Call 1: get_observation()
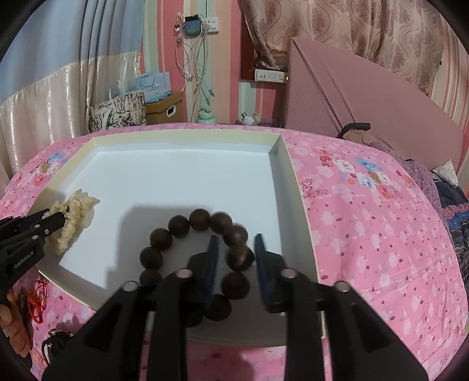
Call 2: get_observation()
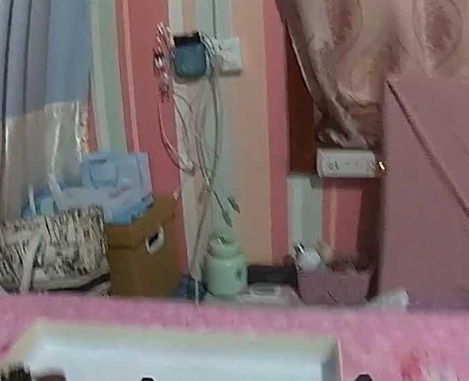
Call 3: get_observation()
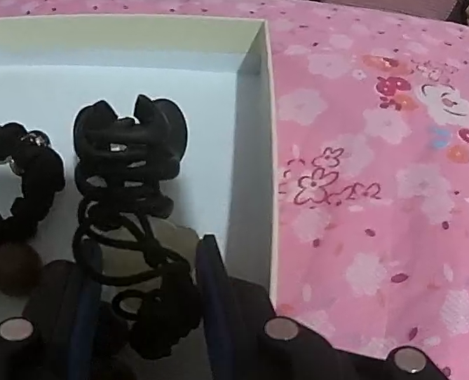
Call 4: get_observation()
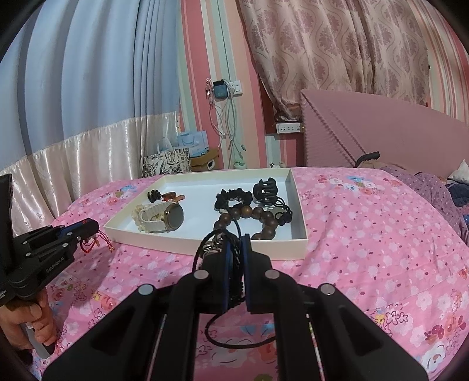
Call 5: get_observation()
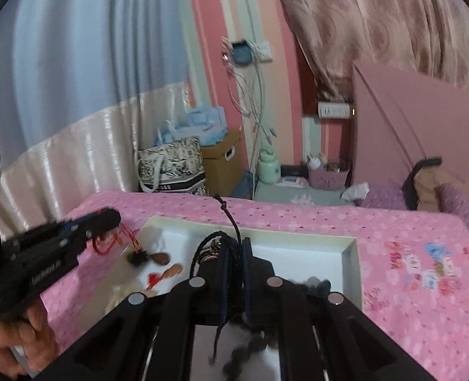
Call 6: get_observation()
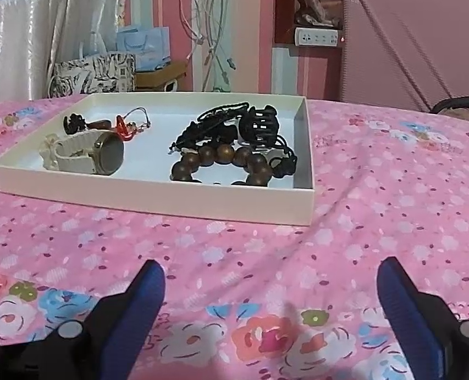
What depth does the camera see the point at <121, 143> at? around 34.0 centimeters
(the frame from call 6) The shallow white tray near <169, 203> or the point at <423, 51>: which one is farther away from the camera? the point at <423, 51>
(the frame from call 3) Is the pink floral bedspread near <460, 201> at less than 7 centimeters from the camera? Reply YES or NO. NO
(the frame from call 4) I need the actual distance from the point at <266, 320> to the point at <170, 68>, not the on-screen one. around 129.3 centimeters
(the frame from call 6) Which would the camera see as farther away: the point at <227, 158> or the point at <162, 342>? the point at <227, 158>
